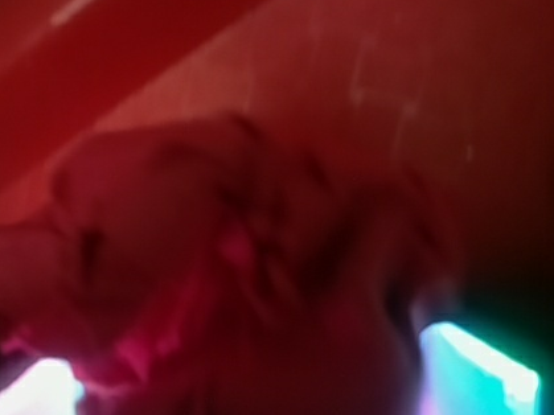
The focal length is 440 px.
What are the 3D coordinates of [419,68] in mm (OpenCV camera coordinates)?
(23, -22, 70)

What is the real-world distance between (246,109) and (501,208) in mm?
44

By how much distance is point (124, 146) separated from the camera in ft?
0.23

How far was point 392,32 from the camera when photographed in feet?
0.23

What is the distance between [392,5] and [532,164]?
34mm

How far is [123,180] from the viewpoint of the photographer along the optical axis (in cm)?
6.9

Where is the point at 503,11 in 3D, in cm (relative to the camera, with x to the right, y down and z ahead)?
(3.5, -3.1, 6.8)

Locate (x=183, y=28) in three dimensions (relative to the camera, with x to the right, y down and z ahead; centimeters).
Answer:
(-1.5, -2.8, 6.7)

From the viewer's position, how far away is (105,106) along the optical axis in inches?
2.77

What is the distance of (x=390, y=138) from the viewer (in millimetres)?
70

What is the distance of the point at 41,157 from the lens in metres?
0.07

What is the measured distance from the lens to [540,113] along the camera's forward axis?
0.07 metres

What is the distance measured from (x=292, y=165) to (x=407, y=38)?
2.7 centimetres

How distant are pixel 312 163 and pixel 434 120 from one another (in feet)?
0.07

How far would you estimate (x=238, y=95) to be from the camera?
70 mm

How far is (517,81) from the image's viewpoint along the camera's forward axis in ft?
0.23

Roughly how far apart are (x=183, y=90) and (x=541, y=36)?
57mm
